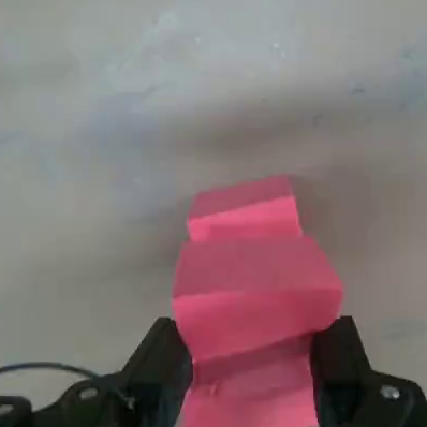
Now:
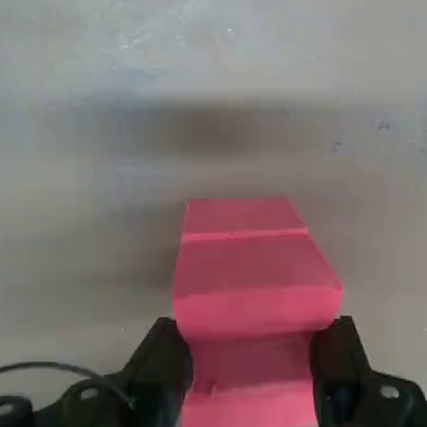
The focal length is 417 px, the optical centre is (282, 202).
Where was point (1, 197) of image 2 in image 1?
[42, 225]
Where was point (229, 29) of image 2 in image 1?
[198, 39]
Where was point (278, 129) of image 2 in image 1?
[262, 117]
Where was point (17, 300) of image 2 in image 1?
[73, 310]
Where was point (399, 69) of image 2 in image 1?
[363, 37]
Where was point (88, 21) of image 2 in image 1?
[79, 61]
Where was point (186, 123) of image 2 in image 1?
[179, 130]
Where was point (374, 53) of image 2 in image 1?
[335, 27]
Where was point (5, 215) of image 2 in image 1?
[49, 239]
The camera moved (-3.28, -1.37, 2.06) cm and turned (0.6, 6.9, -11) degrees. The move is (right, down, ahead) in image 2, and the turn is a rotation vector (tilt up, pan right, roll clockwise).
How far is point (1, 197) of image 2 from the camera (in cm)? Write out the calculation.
In image 1: (42, 225)
Lens distortion: small
Corrected for the turn = (42, 225) rotated by (-0.6, -6.9, 11) degrees = (-30, 176)
Shift in x = -30 − 1 = -31 px
Pixels from centre = -30 − 282 = -312 px
Depth = (focal length × move right − pixels from centre × move ahead) ÷ shift = (417 × (-3.28) − (-312) × 2.06) ÷ (-31) = (-1367.76 − (-642.72)) ÷ (-31) = -725.04 ÷ (-31) = 23.4 cm
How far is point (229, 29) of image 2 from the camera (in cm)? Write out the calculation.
In image 1: (198, 39)
Lens distortion: small
Corrected for the turn = (198, 39) rotated by (-0.6, -6.9, 11) degrees = (179, 21)
Shift in x = 179 − 229 = -50 px
Pixels from centre = 179 − 282 = -103 px
Depth = (focal length × move right − pixels from centre × move ahead) ÷ shift = (417 × (-3.28) − (-103) × 2.06) ÷ (-50) = (-1367.76 − (-212.18)) ÷ (-50) = -1155.58 ÷ (-50) = 23.1 cm
